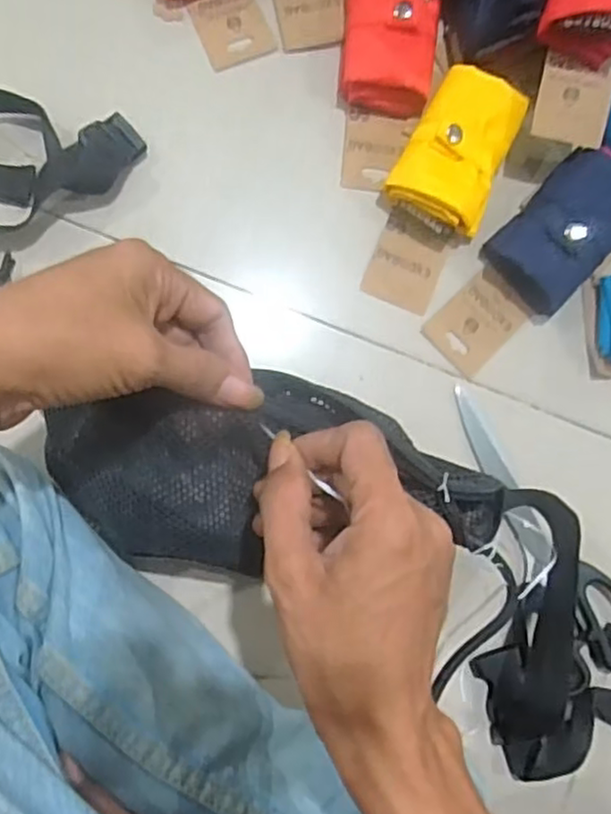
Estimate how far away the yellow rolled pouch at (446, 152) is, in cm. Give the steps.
Edge pixels: (497, 76), (425, 220)
True size ≈ 10.1 cm
Apparent size = √((497 − 425)² + (220 − 76)²) = 161 px
Focal length ≈ 680 px
Distance from the camera = focal length × true size / apparent size = 680 × 10.1 / 161 = 42.7 cm
